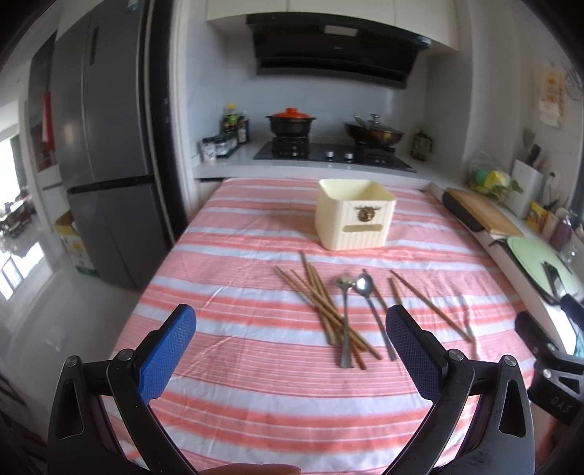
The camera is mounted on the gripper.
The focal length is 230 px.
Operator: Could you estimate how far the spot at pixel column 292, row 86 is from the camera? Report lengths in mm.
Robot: 1112 millimetres
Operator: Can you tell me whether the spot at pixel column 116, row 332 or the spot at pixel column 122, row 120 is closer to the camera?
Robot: the spot at pixel column 122, row 120
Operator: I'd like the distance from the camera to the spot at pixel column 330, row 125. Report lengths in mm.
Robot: 1238 millimetres
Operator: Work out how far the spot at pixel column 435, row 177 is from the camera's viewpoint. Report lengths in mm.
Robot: 879 millimetres
